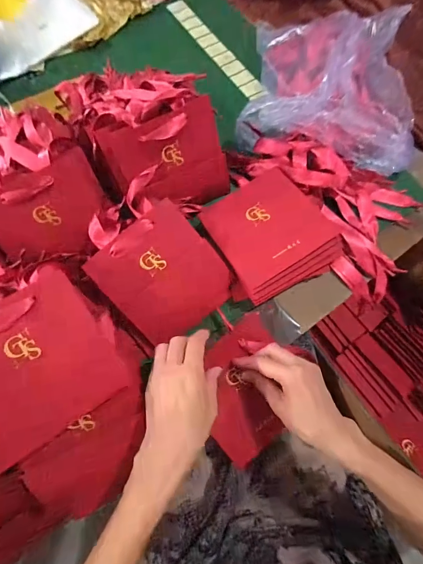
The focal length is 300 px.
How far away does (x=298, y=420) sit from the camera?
316 mm

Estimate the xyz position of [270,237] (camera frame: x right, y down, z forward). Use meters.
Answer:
(0.081, -0.061, 0.417)

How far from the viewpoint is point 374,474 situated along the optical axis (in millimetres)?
310

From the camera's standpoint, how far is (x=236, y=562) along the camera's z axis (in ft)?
1.23

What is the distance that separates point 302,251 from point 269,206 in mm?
82

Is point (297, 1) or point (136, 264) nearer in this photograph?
point (136, 264)

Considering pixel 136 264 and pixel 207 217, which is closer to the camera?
pixel 136 264

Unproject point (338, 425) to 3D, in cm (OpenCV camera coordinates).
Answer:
(13.4, 15.2, 31.9)

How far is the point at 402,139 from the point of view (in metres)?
0.42

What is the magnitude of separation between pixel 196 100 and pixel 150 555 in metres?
0.58

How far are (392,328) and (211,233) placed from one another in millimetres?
479

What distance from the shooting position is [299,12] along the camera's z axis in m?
0.61

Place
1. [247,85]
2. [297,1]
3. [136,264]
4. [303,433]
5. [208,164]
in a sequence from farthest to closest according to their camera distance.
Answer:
[297,1] > [247,85] > [208,164] > [136,264] > [303,433]

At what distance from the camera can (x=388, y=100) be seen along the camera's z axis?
1.539 feet

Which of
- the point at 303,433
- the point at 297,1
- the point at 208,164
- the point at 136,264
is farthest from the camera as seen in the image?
the point at 297,1

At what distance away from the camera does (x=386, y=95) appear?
18.63 inches

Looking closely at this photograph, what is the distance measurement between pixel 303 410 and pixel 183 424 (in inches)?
5.08

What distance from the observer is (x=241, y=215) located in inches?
16.79

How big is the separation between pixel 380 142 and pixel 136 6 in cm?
56.2

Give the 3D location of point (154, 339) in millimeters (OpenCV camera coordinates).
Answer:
(-73, 73, 384)

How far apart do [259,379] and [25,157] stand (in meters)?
0.40

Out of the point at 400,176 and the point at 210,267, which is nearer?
the point at 210,267

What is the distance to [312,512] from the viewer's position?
0.41 meters
